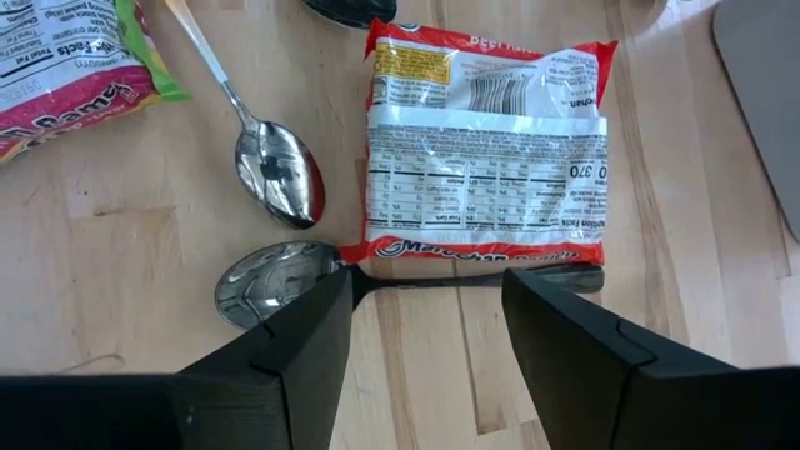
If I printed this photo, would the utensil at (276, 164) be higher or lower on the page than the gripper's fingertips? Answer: Higher.
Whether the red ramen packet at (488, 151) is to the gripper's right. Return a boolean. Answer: True
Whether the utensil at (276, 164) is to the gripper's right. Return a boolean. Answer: False
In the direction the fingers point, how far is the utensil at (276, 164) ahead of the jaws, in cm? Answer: 9.2 cm.
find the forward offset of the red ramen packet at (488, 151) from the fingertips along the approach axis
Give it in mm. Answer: 94 mm.
